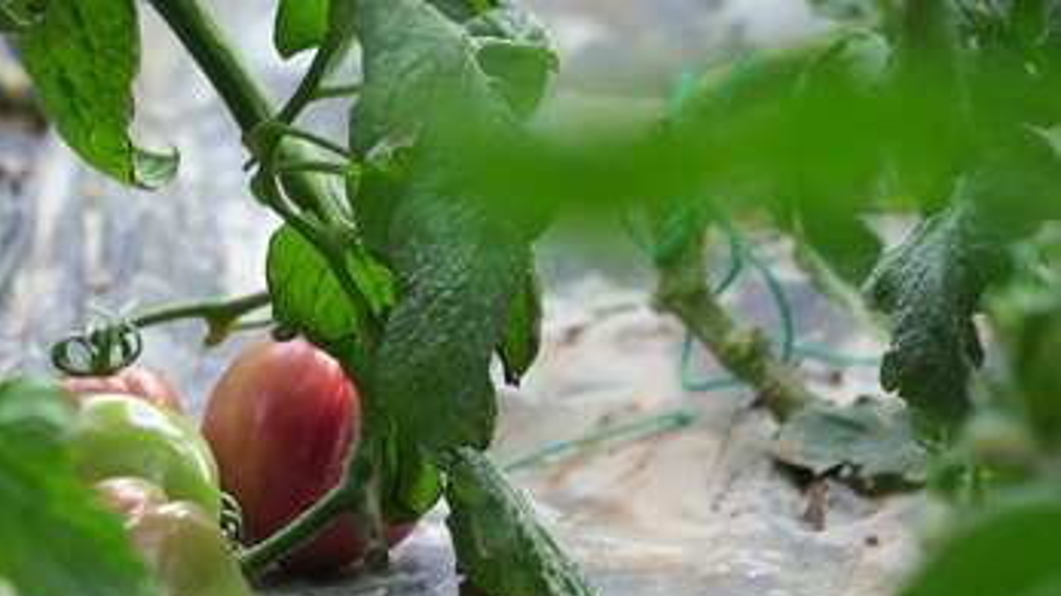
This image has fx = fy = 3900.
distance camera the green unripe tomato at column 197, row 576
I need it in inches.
45.7 in
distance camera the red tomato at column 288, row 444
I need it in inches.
51.3 in
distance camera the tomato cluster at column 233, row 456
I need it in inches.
51.7 in
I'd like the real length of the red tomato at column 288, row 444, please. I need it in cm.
7.9 cm
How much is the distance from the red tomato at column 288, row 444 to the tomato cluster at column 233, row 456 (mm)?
22 mm
